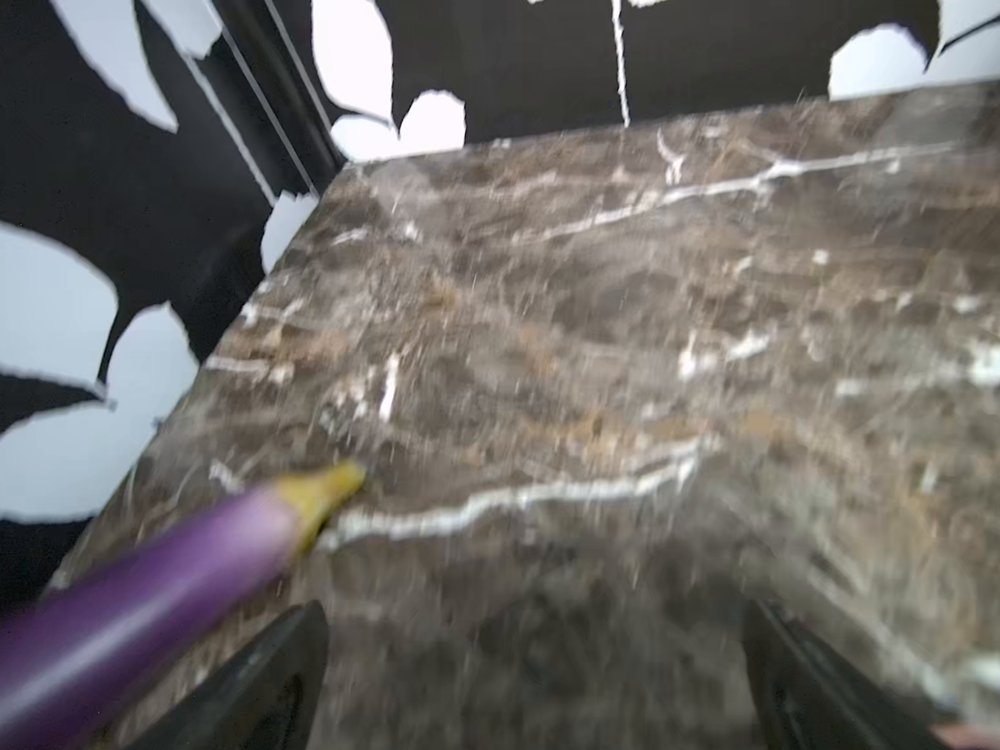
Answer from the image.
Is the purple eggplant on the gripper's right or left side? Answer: left
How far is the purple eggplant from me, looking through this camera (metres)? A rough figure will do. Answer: 0.13 metres
